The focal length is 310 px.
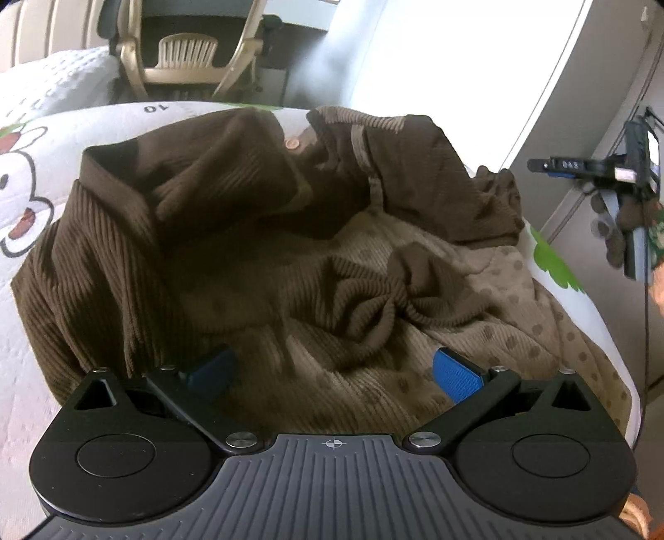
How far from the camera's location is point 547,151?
64.3 centimetres

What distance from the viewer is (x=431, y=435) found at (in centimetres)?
6.3

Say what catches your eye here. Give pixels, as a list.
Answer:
- bed [15,360]

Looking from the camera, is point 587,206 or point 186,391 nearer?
point 186,391

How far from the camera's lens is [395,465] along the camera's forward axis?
52 millimetres

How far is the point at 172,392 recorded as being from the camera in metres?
0.075

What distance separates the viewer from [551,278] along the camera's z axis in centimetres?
32.4

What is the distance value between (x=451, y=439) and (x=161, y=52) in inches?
43.73

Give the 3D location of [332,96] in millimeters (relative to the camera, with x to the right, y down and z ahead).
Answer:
(-32, -827, 1270)

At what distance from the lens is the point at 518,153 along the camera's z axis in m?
0.608

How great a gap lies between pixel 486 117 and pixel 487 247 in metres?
0.581

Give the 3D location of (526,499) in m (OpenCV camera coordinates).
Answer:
(0.034, 0.041, 0.038)

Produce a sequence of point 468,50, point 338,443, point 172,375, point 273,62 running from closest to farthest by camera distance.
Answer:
point 338,443 → point 172,375 → point 468,50 → point 273,62

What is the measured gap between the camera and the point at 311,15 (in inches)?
39.68

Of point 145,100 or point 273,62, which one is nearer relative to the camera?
point 145,100

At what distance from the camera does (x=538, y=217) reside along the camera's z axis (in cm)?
91.8

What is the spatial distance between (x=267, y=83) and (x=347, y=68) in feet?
1.970

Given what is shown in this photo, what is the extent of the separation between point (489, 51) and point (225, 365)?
0.868m
